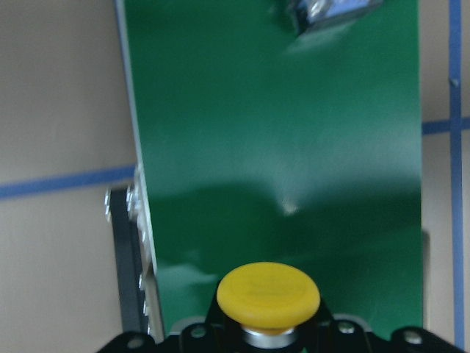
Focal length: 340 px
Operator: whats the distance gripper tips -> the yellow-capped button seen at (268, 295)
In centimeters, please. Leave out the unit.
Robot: 2.4
